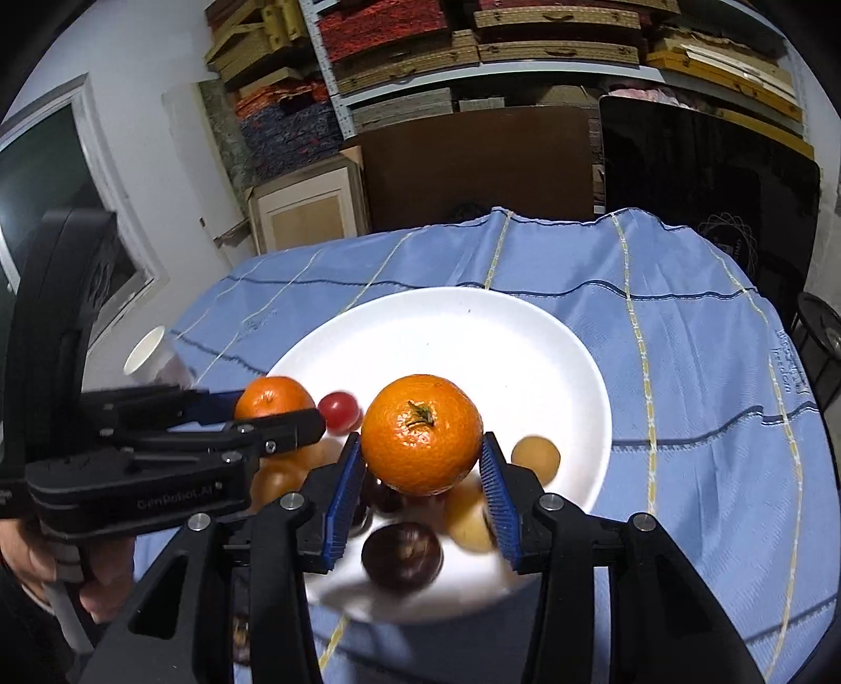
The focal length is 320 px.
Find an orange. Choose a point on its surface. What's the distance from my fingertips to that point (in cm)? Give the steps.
Where the fingertips would meet: at (425, 448), depth ≈ 12.9 cm
Orange: at (421, 426), depth ≈ 10.2 cm
Ahead = object depth − fingertip depth = 10.2 − 12.9 = -2.7 cm
Right of the fingertips ≈ -0.1 cm
Down from the fingertips ≈ -1.5 cm
Straight-line distance = √(ahead² + right² + down²) = √((-2.7)² + (-0.1)² + (-1.5)²) = 3.1 cm
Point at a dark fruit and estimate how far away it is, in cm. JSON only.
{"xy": [401, 556], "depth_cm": 13.8}
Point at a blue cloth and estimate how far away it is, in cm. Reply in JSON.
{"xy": [258, 307], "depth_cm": 43.6}
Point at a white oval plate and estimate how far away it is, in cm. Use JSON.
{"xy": [530, 376], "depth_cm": 22.6}
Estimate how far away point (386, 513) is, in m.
0.168
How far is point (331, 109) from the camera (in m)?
1.007
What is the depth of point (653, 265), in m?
0.291
